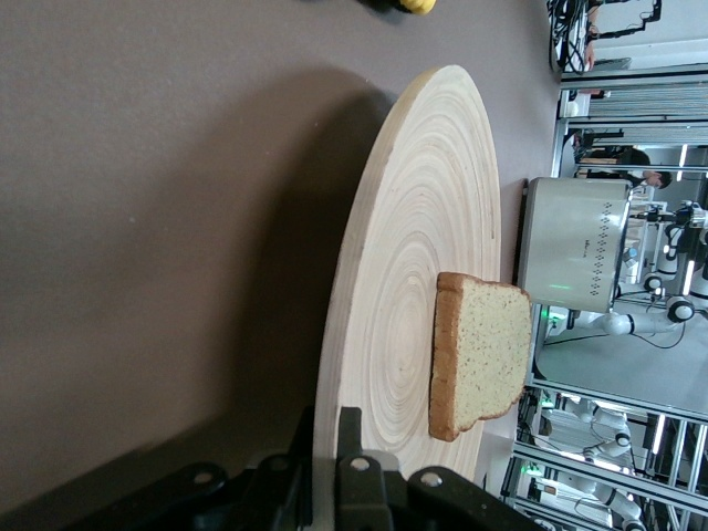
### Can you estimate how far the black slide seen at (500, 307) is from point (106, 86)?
I don't see a black slide.

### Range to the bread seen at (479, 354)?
It's roughly 32.3 cm from the lens.

